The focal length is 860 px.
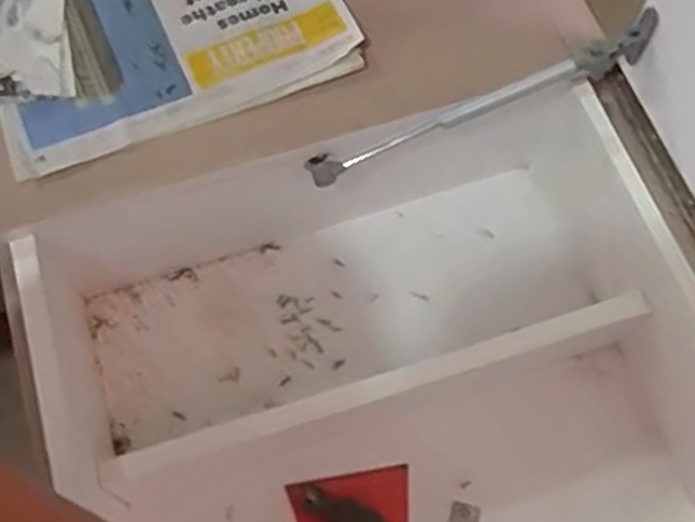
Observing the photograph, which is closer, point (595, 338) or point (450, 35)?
point (450, 35)

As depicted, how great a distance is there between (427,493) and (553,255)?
25.6 centimetres

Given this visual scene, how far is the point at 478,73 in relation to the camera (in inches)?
28.68

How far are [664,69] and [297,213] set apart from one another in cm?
35.5

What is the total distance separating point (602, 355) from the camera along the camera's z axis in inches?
33.24

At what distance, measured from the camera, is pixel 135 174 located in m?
0.70

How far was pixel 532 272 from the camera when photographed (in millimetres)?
847

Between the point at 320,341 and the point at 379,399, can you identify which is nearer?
the point at 379,399

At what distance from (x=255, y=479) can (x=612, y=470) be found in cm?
32.2

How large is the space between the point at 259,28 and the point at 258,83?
0.06m

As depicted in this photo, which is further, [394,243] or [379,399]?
[394,243]

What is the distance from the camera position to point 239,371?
2.722 ft

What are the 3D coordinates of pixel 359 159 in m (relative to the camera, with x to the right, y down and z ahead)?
(0.010, -0.089, 0.741)

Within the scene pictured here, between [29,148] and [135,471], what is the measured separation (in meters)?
0.28

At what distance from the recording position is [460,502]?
0.79 m

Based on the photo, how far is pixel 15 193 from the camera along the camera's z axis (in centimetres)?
69.0

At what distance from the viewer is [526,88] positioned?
0.72 m

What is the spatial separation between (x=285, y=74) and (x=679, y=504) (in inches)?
20.23

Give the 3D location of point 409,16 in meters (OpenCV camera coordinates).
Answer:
(0.055, -0.217, 0.751)

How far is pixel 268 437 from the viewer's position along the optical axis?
716 millimetres

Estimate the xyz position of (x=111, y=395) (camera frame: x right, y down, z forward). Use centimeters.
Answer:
(-22.7, 12.8, 82.1)
